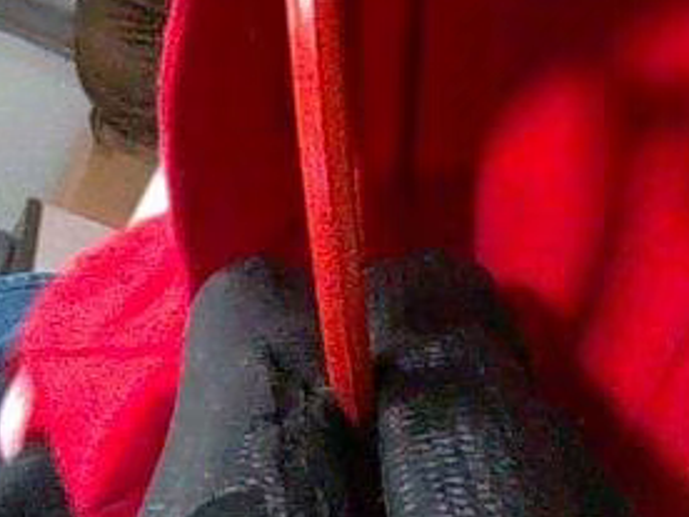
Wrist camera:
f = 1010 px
The point at column 345, row 368 sits 0.07 meters from the camera.
Looking through the camera, the point at column 175, row 88 is about 0.10 meters away.
As far as I can tell, the point at column 398, row 265 is 0.08 meters from the camera.
The z-distance from the camera to the point at column 273, row 483 is 0.06 meters.
The camera's distance to the point at column 418, row 460 comes out to 0.06 meters.
